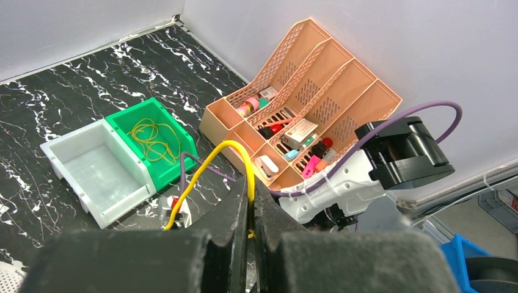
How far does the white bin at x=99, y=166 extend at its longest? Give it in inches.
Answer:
7.3 in
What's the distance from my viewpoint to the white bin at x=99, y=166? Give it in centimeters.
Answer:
55.9 cm
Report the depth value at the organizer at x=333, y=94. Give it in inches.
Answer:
29.9 in
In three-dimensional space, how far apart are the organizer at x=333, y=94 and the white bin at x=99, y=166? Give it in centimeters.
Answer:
62.4 cm
